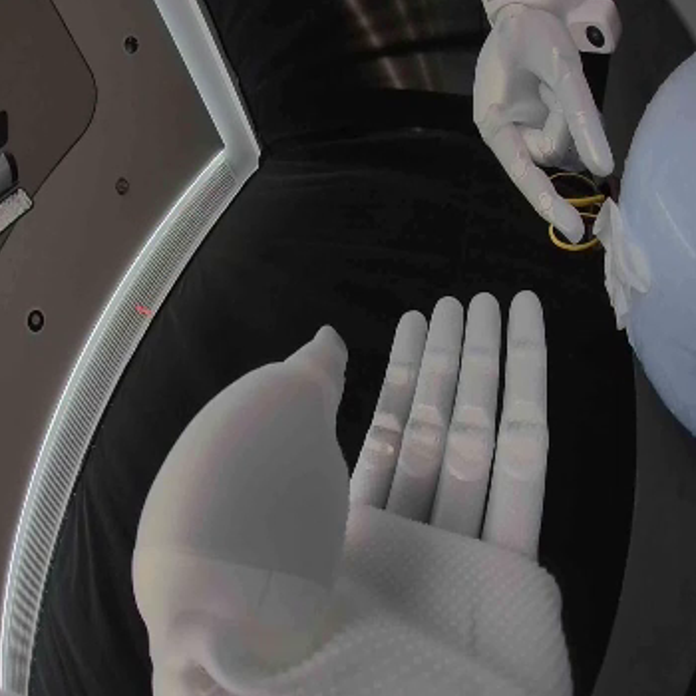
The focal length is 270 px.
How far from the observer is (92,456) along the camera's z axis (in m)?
0.80

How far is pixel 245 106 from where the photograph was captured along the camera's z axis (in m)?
1.26

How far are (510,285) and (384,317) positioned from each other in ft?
1.21

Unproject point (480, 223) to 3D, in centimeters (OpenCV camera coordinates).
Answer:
(43.3, -33.0, 80.0)

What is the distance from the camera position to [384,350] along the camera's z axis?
28.26 inches

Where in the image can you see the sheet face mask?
(623, 263)

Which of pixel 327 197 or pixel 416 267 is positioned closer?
pixel 416 267

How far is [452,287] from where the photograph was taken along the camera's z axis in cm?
73.9

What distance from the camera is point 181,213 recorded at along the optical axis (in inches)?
44.64

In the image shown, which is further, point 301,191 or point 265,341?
point 301,191

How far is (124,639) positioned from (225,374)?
0.83 meters

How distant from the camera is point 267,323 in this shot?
877mm

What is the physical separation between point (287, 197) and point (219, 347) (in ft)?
2.22

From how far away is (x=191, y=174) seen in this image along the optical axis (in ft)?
3.69

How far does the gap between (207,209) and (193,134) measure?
33.4cm

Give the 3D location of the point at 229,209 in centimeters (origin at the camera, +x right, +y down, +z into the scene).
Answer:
(-63.4, -62.1, 132.4)

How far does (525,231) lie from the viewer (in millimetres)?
733

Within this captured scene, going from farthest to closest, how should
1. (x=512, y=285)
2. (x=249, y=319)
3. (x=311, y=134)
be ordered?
(x=311, y=134) > (x=249, y=319) > (x=512, y=285)
